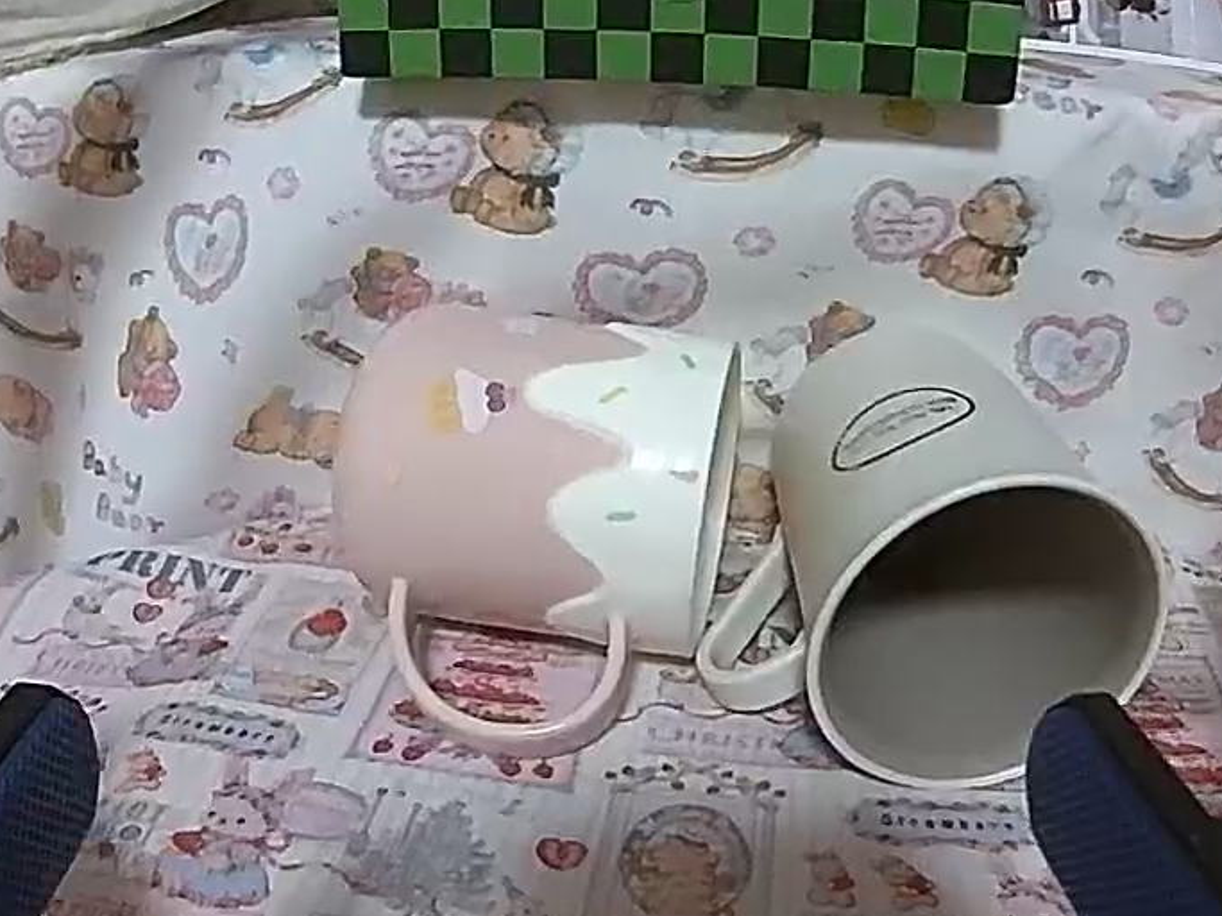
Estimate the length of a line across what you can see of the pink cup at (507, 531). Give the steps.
Physical span ≈ 9.1 cm
Edges: (334, 505), (717, 563)
Apparent span = √((717 - 334)² + (563 - 505)²) = 387 px
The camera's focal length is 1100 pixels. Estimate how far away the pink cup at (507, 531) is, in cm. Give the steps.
Distance from the camera = focal length · physical span / apparent span = 1100 · 9.1 / 387 = 25.9 cm
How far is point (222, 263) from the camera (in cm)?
30.8
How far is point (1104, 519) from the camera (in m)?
0.216
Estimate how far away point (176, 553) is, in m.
0.323
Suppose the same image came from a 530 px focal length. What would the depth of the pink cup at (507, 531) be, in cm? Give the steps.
Distance from the camera = focal length · physical span / apparent span = 530 · 9.1 / 387 = 12.5 cm
